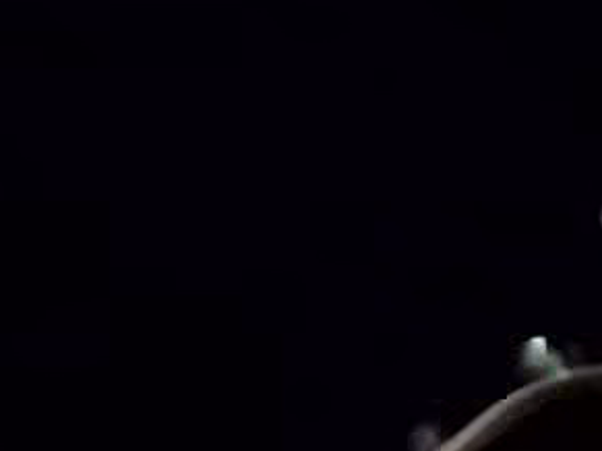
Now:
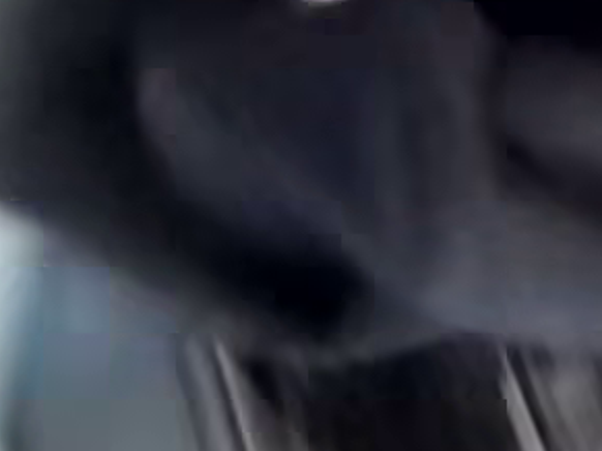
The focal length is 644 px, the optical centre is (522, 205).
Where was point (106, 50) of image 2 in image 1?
out of view
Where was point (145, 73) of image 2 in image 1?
out of view
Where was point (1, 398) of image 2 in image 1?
out of view
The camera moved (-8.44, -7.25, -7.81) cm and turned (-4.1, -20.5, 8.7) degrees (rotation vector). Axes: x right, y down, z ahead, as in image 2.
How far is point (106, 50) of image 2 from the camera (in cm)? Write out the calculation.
Same point in image 1: out of view, so can't triangulate
Depth by eye: about 9.3 cm
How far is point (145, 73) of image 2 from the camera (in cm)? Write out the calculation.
Same point in image 1: out of view, so can't triangulate
Depth by eye: about 9.1 cm
